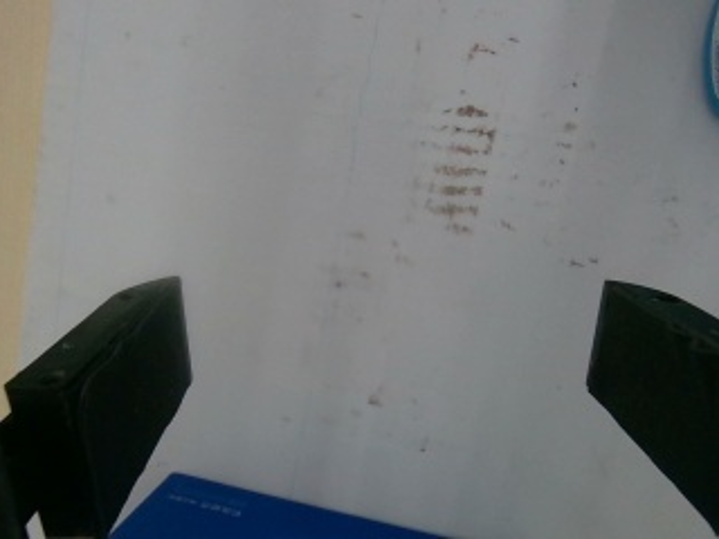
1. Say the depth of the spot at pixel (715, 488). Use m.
0.07 m.
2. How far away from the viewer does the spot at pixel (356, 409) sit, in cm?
31 cm.
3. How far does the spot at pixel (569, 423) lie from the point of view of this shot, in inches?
12 in.
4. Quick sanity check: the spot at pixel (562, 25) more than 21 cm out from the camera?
Yes.
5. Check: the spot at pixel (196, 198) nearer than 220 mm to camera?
No.
